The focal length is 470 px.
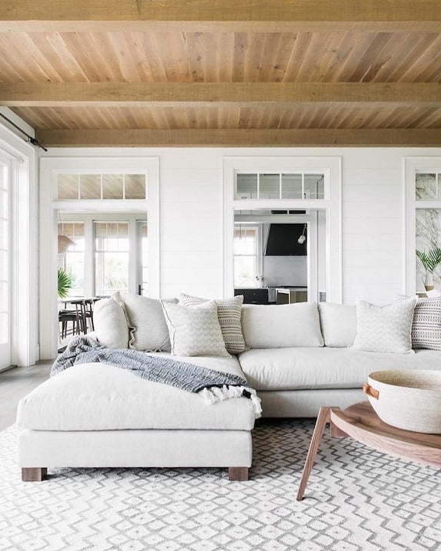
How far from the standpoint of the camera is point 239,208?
6190 millimetres

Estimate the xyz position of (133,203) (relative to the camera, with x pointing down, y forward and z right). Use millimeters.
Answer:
(-929, 6115, -1126)

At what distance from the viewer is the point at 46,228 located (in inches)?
239

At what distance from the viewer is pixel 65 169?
6.10 metres

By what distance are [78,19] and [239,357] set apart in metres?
2.55

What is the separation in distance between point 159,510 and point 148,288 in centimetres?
426

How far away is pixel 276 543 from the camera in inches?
69.4

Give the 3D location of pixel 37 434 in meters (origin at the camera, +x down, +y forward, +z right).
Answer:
(0.78, 2.32, -0.90)

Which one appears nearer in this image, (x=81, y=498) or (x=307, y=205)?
(x=81, y=498)

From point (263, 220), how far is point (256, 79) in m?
4.70

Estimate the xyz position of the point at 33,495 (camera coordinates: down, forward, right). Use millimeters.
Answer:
(1015, 2185, -864)

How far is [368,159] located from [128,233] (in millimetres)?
5970

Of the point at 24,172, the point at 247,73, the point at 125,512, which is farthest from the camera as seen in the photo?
the point at 24,172

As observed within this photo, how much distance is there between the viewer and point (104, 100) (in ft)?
15.0

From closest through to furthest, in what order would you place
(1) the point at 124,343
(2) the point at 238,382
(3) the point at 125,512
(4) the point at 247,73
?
(3) the point at 125,512 → (2) the point at 238,382 → (1) the point at 124,343 → (4) the point at 247,73

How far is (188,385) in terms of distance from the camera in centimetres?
245

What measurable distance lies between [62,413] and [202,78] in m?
3.44

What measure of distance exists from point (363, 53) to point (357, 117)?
5.35ft

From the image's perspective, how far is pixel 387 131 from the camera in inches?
239

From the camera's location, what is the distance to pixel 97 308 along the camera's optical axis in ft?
11.8

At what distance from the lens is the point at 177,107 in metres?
5.04

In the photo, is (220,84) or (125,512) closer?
(125,512)

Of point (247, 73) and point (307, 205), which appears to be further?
point (307, 205)
